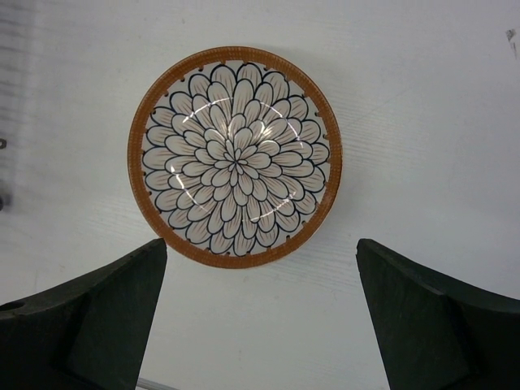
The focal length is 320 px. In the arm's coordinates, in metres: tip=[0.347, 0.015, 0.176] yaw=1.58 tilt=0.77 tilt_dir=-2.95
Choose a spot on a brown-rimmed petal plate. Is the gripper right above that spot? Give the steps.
Brown-rimmed petal plate: at (235, 156)
Where the gripper would land: (290, 207)
Offset right in the image ≈ -0.055 m
Offset up in the image ≈ 0.050 m
Image right, in the arm's axes = (cos(yaw), sin(yaw)) = (cos(1.58), sin(1.58)) = (-0.009, 1.000)
Image up, in the arm's axes = (-sin(yaw), cos(yaw)) = (-1.000, -0.009)
Move = offset right * image right + offset up * image up = -0.055 * (-0.009, 1.000) + 0.050 * (-1.000, -0.009) = (-0.050, -0.055) m
Goal = tip + move = (0.347, 0.015) + (-0.050, -0.055) = (0.297, -0.040) m
Length of the move = sqrt((-0.050)^2 + (-0.055)^2) = 0.074 m
Lined up (within 0.02 m)? 0.074 >= 0.02, so no
